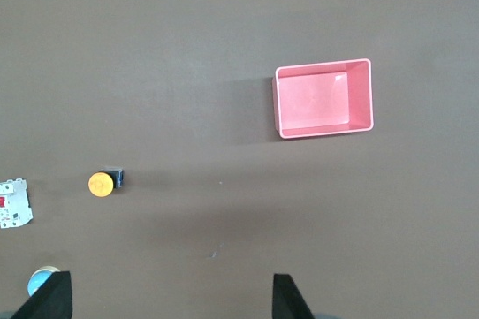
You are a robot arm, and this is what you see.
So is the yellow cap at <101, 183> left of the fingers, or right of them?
Left for the yellow cap at <101, 183>.

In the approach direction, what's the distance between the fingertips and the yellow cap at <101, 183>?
Roughly 15.1 inches.

